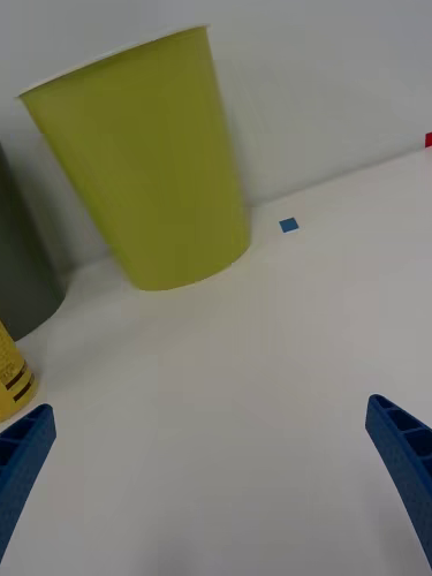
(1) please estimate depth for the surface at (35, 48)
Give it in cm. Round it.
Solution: approx. 52 cm
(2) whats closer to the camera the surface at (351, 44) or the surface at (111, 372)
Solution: the surface at (111, 372)
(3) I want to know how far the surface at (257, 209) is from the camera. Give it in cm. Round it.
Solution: approx. 62 cm
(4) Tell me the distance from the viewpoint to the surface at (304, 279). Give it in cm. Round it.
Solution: approx. 42 cm
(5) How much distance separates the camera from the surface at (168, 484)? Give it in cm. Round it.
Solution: approx. 26 cm
